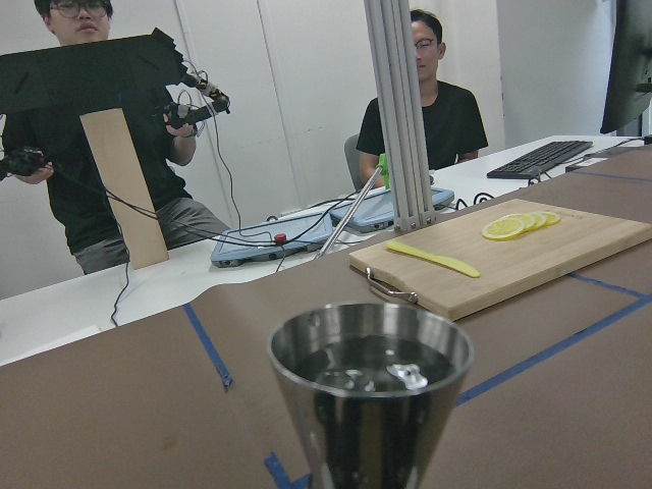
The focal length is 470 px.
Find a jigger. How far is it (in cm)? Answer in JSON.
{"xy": [370, 374], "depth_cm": 14.9}
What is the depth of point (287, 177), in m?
2.75
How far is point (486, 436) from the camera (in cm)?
34.6
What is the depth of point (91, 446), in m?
0.42
